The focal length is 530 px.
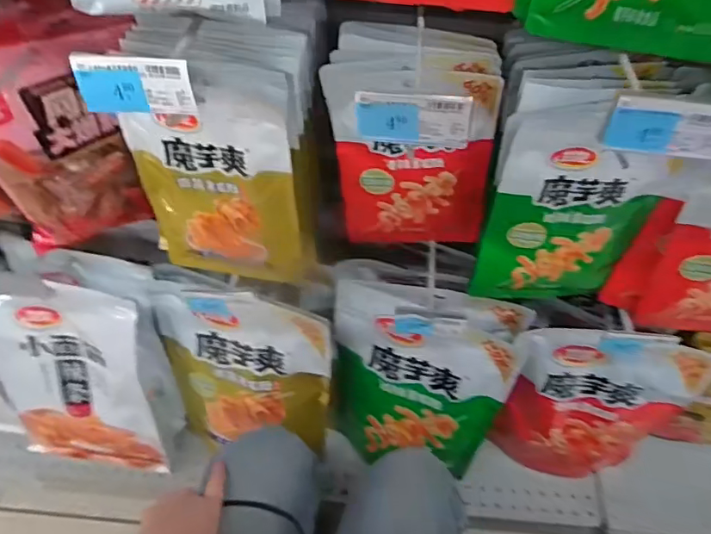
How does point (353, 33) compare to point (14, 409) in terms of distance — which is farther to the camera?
point (14, 409)

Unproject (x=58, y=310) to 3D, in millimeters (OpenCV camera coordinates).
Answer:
(-389, 56, 735)

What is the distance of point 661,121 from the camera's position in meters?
0.335

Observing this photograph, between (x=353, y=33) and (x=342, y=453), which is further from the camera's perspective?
(x=342, y=453)

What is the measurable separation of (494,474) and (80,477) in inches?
29.29

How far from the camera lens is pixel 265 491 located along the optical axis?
57.0cm

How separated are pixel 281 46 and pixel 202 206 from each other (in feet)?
0.605

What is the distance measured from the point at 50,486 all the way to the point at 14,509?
0.072 metres

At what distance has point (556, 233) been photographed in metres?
0.527

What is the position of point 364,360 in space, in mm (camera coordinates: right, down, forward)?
(15, 131, 751)

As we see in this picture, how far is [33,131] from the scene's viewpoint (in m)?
0.540

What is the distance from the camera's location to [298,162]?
53.2cm

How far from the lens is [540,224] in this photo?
0.518 m

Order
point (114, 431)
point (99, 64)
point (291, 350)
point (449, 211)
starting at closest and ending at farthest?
point (99, 64) < point (449, 211) < point (291, 350) < point (114, 431)

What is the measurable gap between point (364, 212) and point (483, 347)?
0.226 meters

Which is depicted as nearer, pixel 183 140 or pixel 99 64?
pixel 99 64

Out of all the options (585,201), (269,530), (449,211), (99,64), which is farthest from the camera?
(449,211)

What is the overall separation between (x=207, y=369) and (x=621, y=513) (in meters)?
0.898

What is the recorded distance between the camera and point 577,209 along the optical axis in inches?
19.63

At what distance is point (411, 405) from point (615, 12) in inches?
22.18

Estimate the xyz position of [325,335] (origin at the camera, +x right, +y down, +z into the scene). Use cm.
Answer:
(-3.5, 8.6, 67.5)

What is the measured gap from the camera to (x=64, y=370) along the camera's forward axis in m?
0.787

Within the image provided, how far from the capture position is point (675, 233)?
0.493 m
